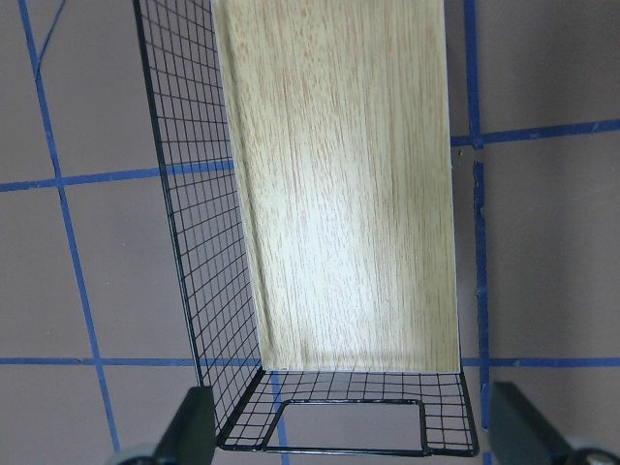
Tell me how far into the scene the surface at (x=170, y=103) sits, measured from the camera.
48.3 centimetres.
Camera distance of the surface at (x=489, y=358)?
48.1 centimetres.
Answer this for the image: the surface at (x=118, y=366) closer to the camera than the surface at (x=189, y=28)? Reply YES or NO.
NO.
